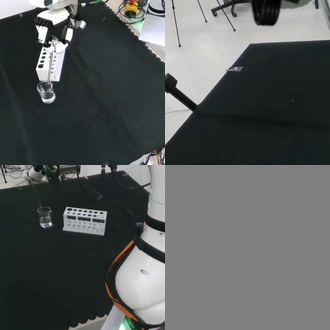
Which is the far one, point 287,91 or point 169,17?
Point 169,17, by depth.
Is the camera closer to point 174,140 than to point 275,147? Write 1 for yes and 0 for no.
0
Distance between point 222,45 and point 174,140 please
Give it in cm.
Close to 224.2cm.
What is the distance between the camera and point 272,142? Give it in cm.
Around 48.4cm.
